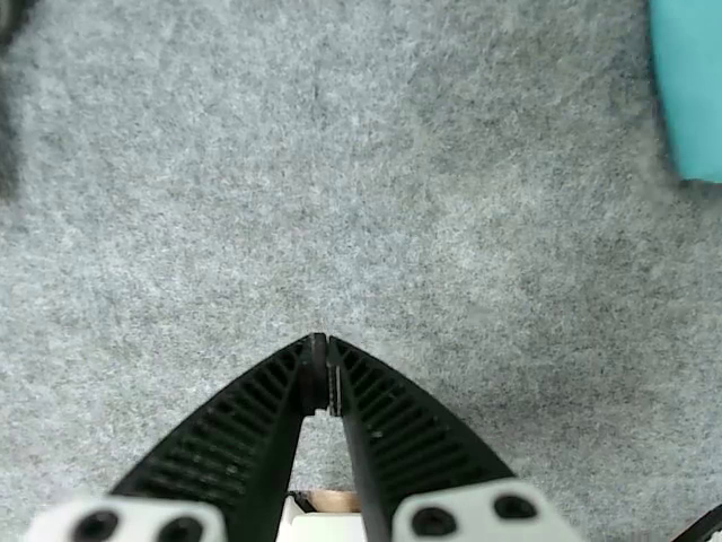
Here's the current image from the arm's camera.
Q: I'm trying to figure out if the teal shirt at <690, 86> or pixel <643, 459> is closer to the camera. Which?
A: the teal shirt at <690, 86>
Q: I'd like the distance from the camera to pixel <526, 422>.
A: about 22.2 centimetres
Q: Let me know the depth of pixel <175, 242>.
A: about 18.8 centimetres
